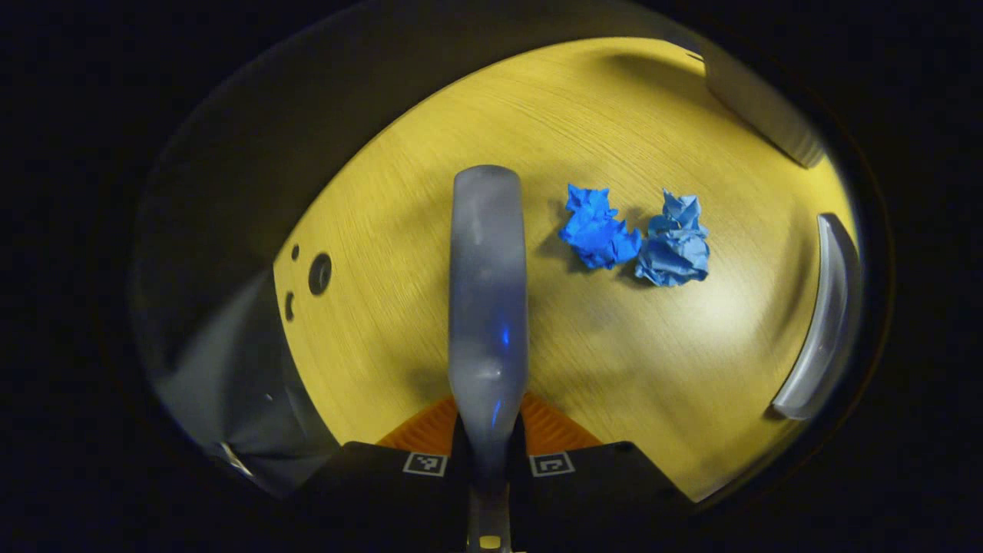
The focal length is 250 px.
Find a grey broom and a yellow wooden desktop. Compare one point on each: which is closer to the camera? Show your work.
Grey broom: at (487, 307), depth ≈ 9.7 cm
Yellow wooden desktop: at (399, 230), depth ≈ 19.1 cm
Comparison: 9.7 < 19.1
Closer to the camera: grey broom
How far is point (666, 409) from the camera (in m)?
0.098
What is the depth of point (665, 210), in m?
0.100
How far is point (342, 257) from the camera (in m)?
0.217
